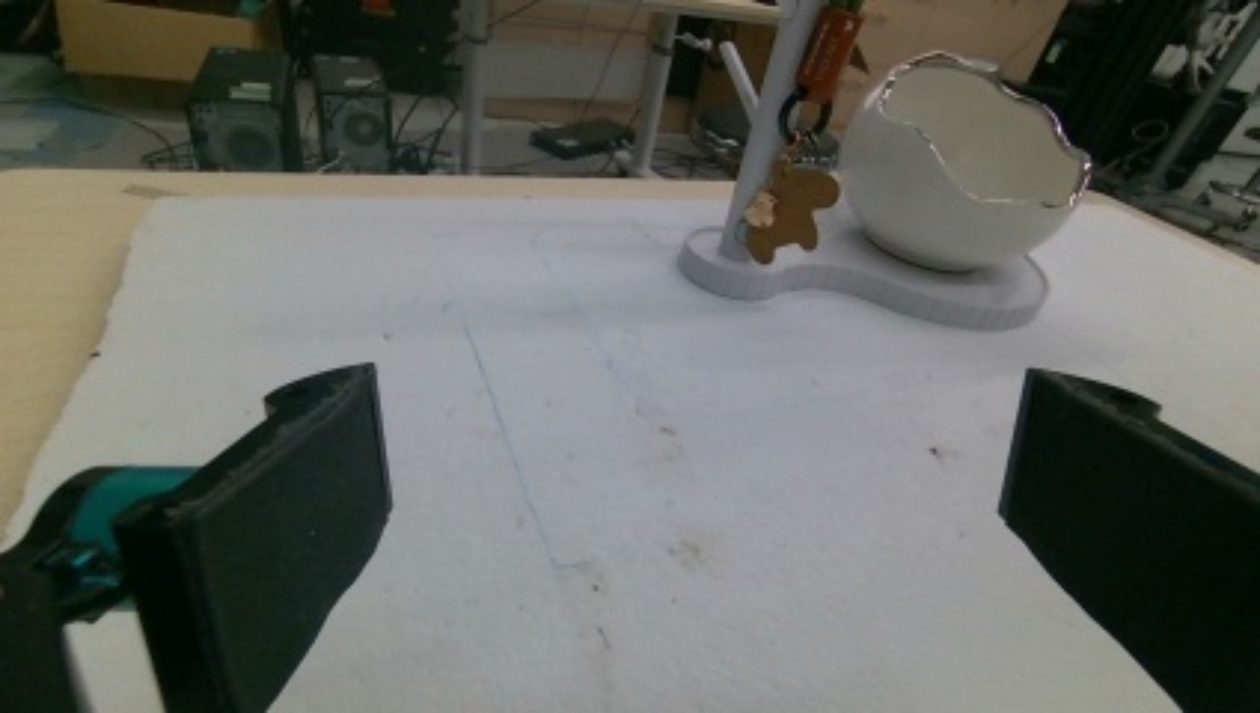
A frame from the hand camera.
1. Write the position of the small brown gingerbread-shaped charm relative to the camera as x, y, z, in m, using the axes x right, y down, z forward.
(0.085, -0.082, 0.316)
